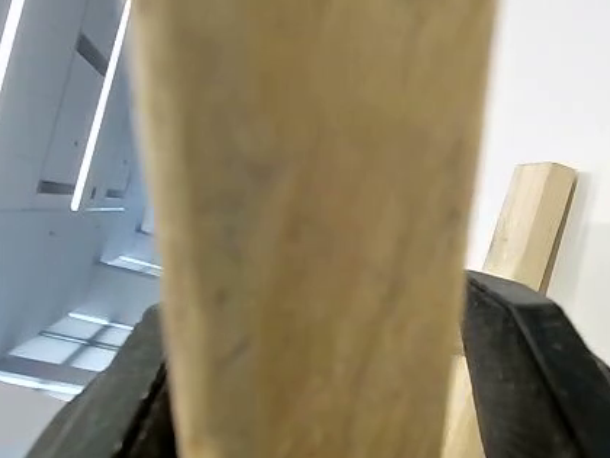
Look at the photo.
Question: Along the viewing direction, how far away is the surface at 604,285?
Answer: The estimated depth of the surface at 604,285 from the camera is 20.3 centimetres.

Question: Along the viewing direction, how far away is the surface at 527,319?
Answer: The estimated depth of the surface at 527,319 from the camera is 6.3 centimetres.

Question: Along the viewing direction, how far away is the surface at 558,371?
Answer: The estimated depth of the surface at 558,371 from the camera is 5.6 centimetres.

